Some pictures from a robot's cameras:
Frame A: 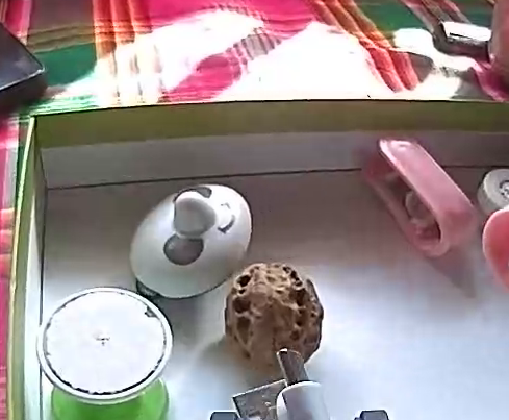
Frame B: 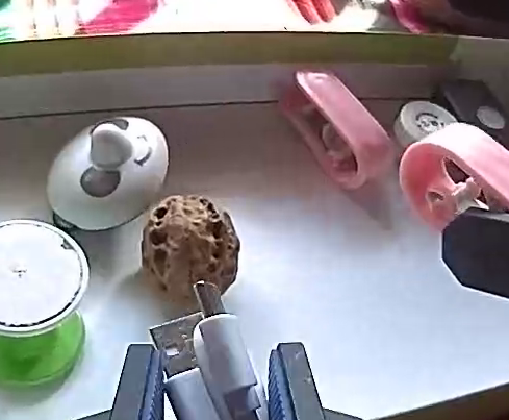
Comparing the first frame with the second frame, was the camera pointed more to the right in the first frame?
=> no
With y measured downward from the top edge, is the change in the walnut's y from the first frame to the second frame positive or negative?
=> negative
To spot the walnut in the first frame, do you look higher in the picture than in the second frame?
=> no
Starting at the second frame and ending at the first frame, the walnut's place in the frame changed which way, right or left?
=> right
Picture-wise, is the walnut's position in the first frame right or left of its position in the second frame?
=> right
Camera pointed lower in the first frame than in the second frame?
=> no
